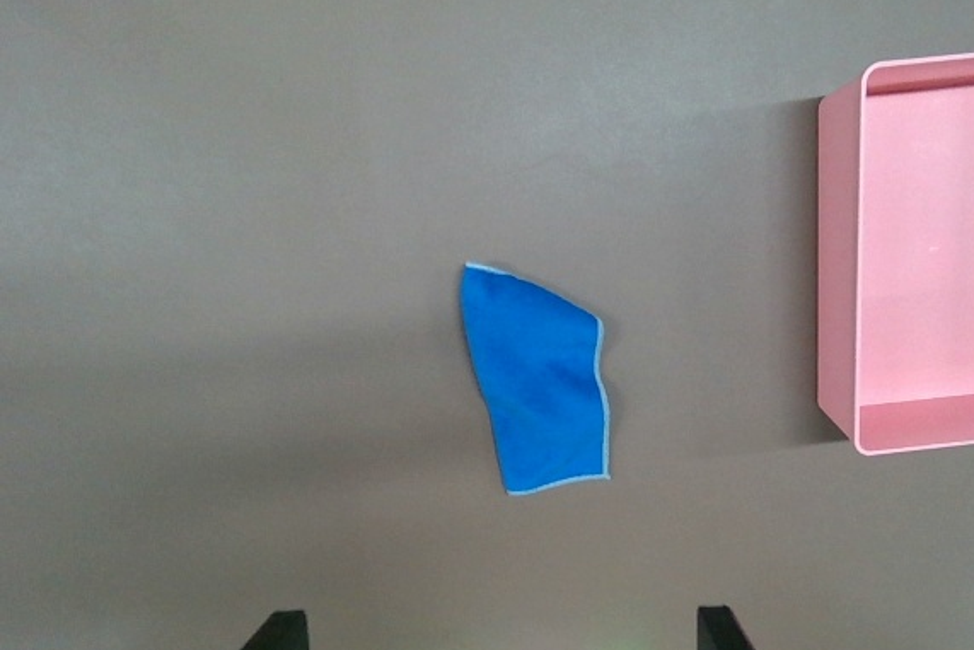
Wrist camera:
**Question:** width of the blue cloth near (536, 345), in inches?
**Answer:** I'd say 4.6 inches.

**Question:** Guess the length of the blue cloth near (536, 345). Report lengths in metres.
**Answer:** It's 0.212 metres long.

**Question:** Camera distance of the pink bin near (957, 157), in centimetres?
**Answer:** It's roughly 60.5 centimetres from the lens.

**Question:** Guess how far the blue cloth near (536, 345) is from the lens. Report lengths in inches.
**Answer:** 24.8 inches, roughly.

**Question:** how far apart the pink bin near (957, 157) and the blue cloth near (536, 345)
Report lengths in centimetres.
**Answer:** 42.8 centimetres

